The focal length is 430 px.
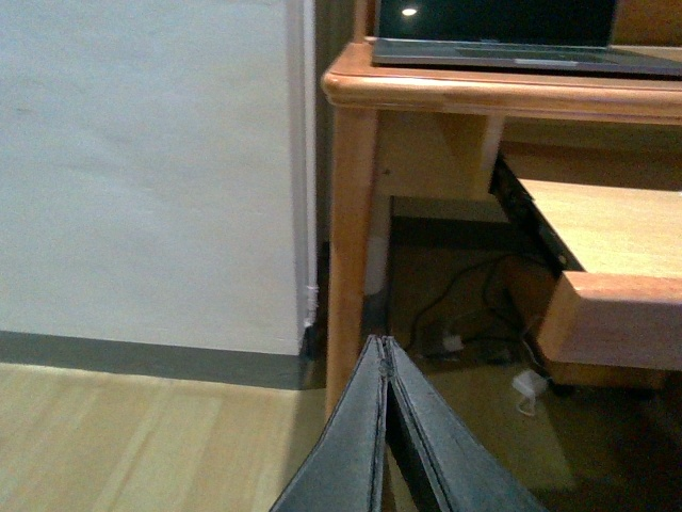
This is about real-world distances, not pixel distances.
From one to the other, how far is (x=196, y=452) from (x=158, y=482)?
0.086 m

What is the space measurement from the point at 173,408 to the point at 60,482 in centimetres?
23.7

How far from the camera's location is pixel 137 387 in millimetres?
999

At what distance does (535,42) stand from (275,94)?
372 millimetres

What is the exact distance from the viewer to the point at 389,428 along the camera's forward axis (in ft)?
0.276

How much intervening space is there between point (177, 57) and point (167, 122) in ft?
0.334

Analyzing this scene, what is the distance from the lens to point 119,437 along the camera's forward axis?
2.913 ft

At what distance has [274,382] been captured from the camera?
1.008 metres

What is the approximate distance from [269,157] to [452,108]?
41.9cm

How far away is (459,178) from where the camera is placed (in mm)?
427

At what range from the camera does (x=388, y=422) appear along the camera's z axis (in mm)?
84

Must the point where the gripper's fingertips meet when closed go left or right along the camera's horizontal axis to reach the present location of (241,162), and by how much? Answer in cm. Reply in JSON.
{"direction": "left", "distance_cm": 17.6}

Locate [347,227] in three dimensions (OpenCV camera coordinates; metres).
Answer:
(0.007, -0.035, 0.432)

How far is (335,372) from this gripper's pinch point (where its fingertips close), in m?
0.461

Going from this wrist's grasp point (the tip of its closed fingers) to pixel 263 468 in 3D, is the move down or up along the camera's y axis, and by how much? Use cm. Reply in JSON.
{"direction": "down", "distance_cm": 39.4}

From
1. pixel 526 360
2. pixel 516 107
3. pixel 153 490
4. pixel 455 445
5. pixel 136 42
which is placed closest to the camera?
pixel 455 445

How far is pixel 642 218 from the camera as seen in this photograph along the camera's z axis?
0.328m

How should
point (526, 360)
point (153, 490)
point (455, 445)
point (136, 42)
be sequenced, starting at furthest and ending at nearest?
point (526, 360) > point (153, 490) > point (136, 42) > point (455, 445)

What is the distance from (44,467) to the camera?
2.724ft

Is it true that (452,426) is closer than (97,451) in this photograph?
Yes

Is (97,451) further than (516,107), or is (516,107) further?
(97,451)

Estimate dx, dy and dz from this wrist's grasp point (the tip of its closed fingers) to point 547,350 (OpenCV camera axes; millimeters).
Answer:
(106, 28, 133)

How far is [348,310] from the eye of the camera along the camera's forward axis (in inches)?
19.15

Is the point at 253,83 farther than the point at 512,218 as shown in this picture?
Yes

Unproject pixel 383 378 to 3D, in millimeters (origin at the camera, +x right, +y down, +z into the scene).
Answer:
(8, 22, 83)

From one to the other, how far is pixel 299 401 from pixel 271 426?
0.089 m

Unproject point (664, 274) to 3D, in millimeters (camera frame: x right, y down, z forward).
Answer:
(196, 8, 255)
